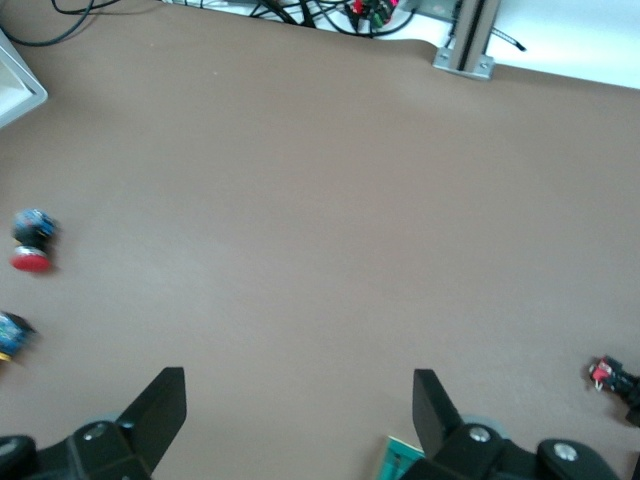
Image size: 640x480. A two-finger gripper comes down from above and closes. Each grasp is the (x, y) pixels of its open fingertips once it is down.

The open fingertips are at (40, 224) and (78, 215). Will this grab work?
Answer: No

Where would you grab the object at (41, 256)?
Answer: [[25, 275], [50, 213]]

